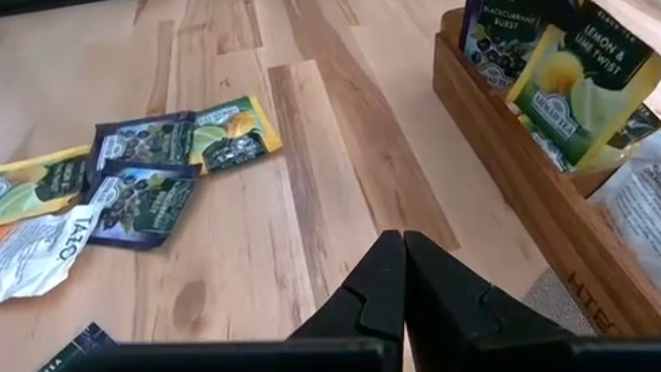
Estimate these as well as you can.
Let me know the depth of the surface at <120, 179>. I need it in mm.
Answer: about 309 millimetres
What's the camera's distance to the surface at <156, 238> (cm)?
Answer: about 27.2 centimetres
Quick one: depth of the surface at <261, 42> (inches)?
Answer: about 17.0 inches
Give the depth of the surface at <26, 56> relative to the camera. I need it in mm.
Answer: about 461 millimetres
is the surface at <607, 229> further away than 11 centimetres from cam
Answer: yes
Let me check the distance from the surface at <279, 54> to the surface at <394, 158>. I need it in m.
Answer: about 0.177 metres
